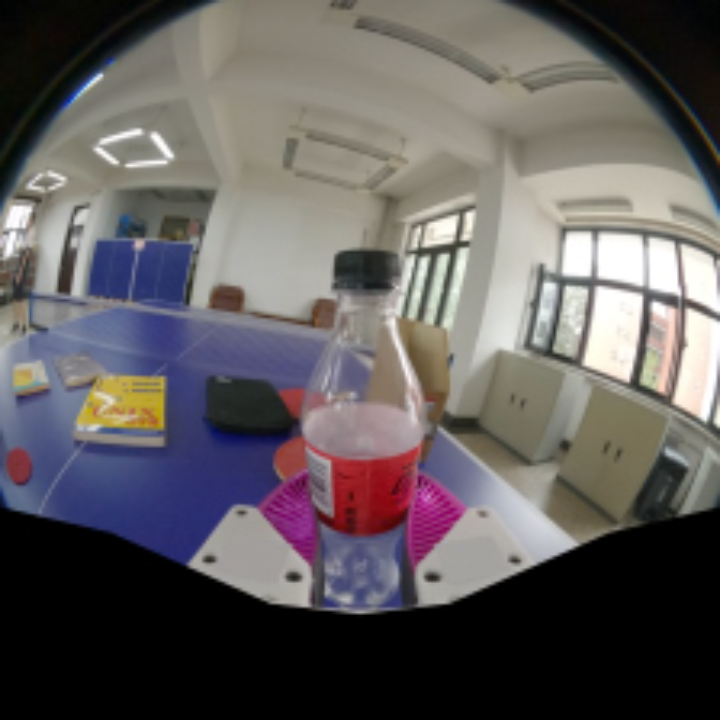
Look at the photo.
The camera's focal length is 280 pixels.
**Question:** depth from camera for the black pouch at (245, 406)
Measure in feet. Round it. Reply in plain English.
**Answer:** The distance from the camera to the black pouch at (245, 406) is 2 ft.

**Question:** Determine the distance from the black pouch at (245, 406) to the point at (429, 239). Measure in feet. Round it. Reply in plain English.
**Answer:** The estimated distance from the point at (429, 239) to the black pouch at (245, 406) is 18 ft.

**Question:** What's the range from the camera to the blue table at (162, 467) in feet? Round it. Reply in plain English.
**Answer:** Measured from the camera, the blue table at (162, 467) is 1 ft away.

